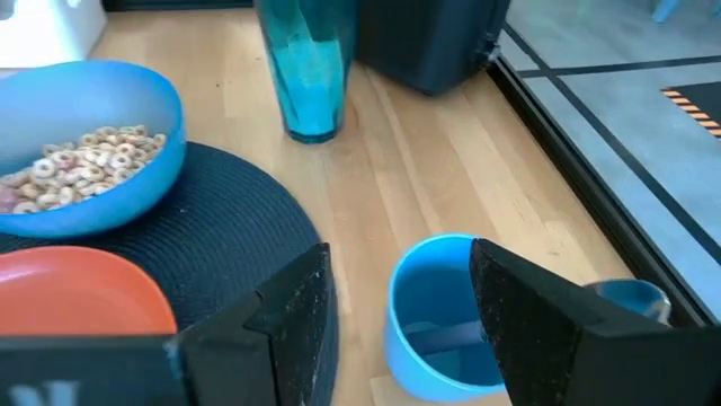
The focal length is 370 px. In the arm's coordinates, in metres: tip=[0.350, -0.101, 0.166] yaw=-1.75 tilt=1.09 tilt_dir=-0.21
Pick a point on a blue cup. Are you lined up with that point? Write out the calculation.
Blue cup: at (436, 263)
Going straight down, the gripper lands at: (357, 400)
Error right in the picture ~ 0.040 m
Error up in the picture ~ 0.054 m
Picture right, in the arm's axes = (cos(yaw), sin(yaw)) = (cos(-1.75), sin(-1.75)) = (-0.178, -0.984)
Picture up, in the arm's axes = (-sin(yaw), cos(yaw)) = (0.984, -0.178)
Move = error right * picture right + error up * picture up = 0.040 * (-0.178, -0.984) + 0.054 * (0.984, -0.178) = (0.046, -0.049) m
New position = tip + move = (0.350, -0.101) + (0.046, -0.049) = (0.396, -0.150) m
Length of the move = sqrt(0.046**2 + (-0.049)**2) = 0.067 m
Lined up (within 0.02 m)? 0.067 >= 0.02, so no
